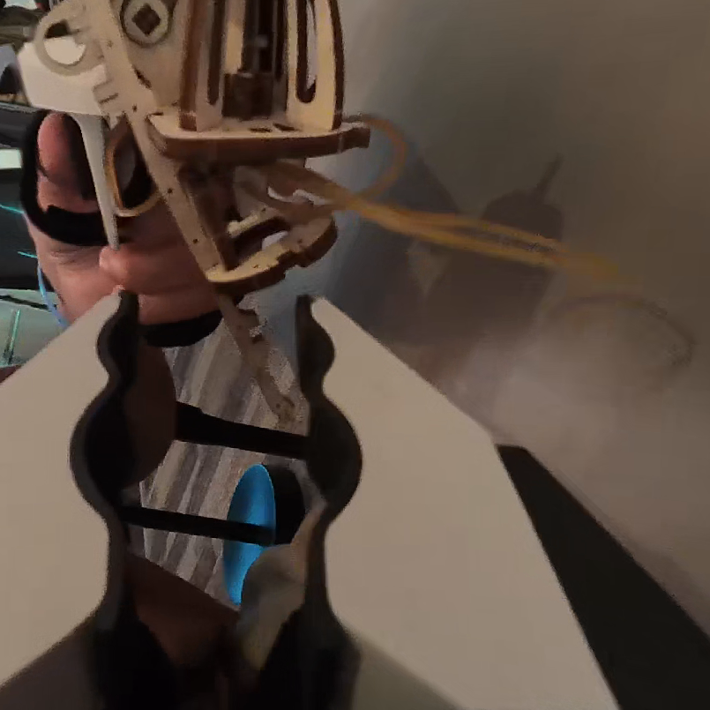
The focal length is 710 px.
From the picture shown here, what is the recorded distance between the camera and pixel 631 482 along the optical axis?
0.15 m

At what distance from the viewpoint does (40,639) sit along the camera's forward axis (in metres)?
0.06

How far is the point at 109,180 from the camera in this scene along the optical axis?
18.2 centimetres

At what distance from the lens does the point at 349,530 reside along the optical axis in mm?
82

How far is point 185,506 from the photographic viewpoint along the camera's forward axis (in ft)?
8.31

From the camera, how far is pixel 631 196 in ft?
0.55

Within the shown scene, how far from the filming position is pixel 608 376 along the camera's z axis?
16.2 centimetres

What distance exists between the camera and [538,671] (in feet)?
0.23

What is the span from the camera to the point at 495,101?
223mm
